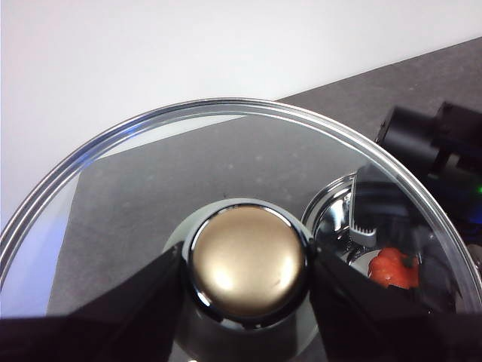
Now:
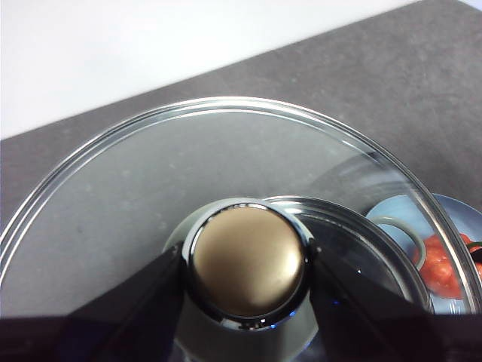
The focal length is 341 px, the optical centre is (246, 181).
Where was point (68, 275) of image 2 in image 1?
hidden
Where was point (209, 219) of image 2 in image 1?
moved
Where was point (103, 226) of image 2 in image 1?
[242, 194]
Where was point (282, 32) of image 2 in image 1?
[402, 47]
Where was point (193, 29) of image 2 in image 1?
[321, 46]
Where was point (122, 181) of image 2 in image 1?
[256, 164]
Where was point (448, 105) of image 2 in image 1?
out of view
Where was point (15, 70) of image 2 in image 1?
[190, 79]
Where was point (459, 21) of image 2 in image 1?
out of view
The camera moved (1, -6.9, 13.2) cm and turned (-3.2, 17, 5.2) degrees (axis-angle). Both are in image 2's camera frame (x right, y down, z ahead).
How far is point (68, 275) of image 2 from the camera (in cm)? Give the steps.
Same point in image 1: hidden, so can't triangulate
Depth by eye ≈ 46.8 cm
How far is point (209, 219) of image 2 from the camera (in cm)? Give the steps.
Same point in image 1: it moved, so can't triangulate
Depth by eye ≈ 11.1 cm
